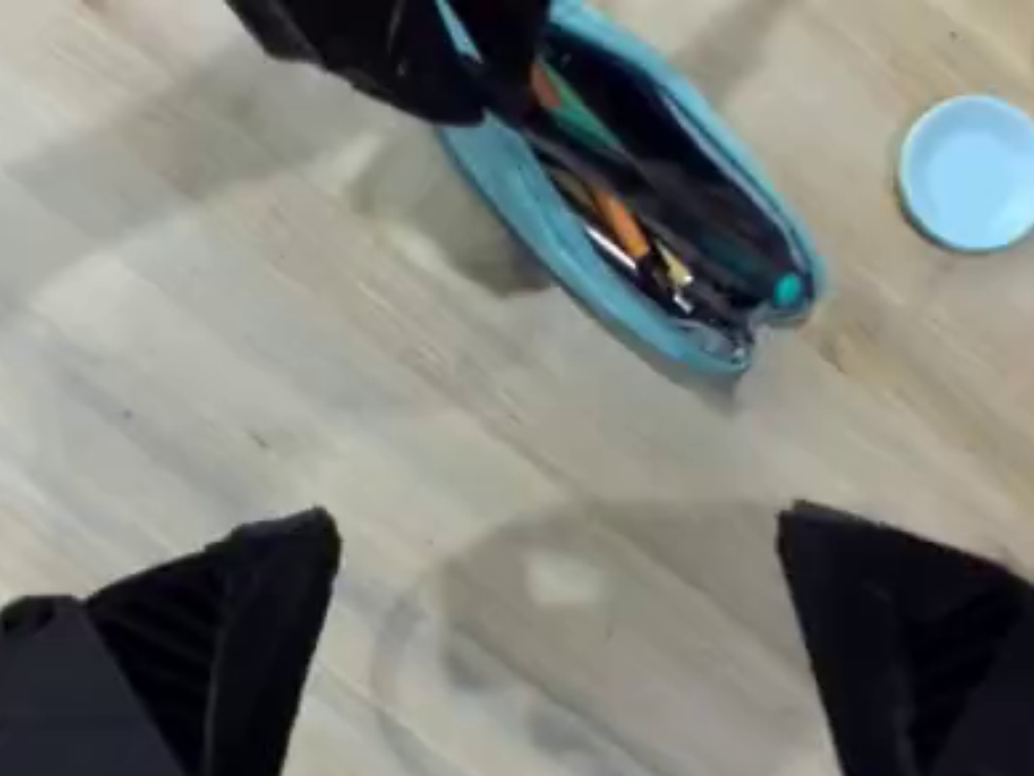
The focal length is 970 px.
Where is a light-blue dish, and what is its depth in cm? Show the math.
Location: (974, 155)
Endpoints: (976, 97), (976, 251)
Size in the image = 251 − 97 = 154 px
Actual size ≈ 7.9 cm
Depth = focal length × actual size / size in the image = 970 × 7.9 / 154 = 49.8 cm
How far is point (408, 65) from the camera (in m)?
0.24
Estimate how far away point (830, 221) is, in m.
0.51
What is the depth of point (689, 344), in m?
0.45
